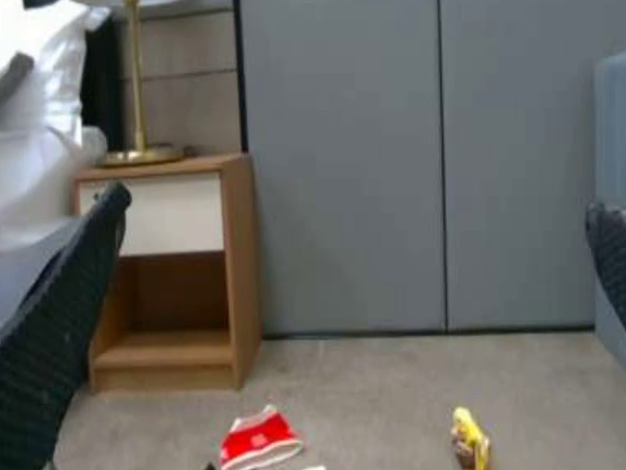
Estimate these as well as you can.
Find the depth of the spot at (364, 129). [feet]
4.9
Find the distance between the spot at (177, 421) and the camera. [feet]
4.0
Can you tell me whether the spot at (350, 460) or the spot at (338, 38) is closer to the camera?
spot at (350, 460)
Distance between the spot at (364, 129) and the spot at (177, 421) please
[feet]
2.5
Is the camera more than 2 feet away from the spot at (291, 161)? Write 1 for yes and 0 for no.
1
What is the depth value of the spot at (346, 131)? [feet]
4.9
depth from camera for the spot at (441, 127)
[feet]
4.8
